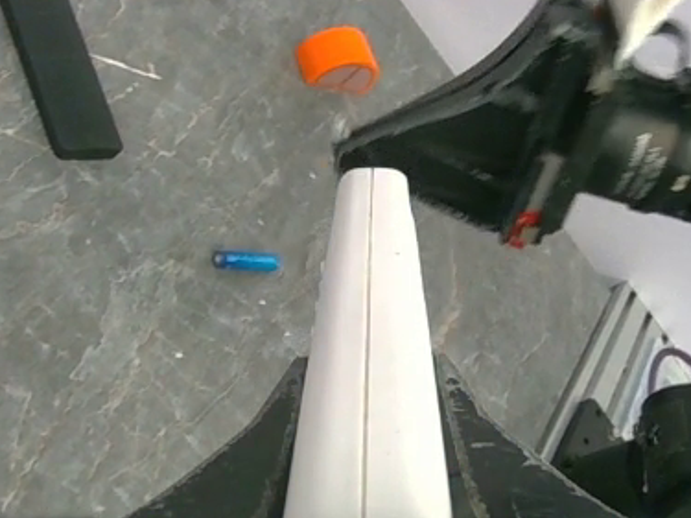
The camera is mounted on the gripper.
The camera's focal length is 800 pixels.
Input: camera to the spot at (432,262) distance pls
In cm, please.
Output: ~61.5 cm.
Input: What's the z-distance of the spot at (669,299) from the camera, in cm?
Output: ~81.4 cm.
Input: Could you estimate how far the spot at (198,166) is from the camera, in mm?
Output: ~498 mm.
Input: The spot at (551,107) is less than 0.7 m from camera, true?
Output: Yes.
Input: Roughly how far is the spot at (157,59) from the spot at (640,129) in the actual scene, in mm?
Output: ~319 mm.
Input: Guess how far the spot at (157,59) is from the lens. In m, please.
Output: ~0.517 m.
